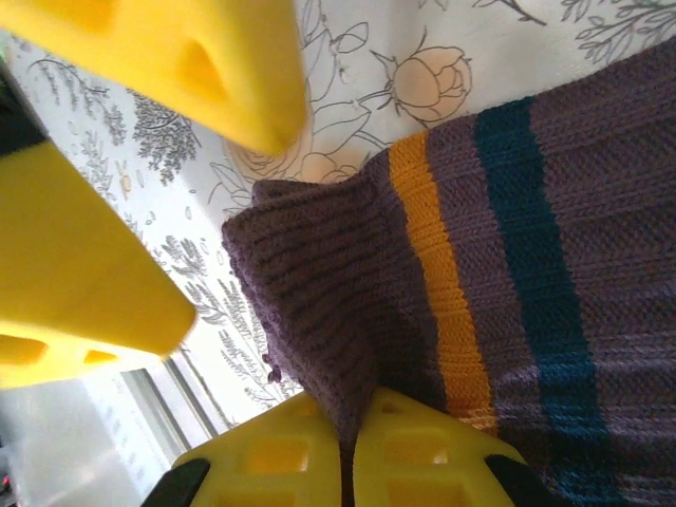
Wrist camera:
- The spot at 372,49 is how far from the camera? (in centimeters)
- 9.9 cm
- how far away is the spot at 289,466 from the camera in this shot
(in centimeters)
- 7.2 cm
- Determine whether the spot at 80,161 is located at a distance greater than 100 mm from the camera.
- Yep
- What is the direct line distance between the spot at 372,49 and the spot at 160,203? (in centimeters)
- 11.9 cm
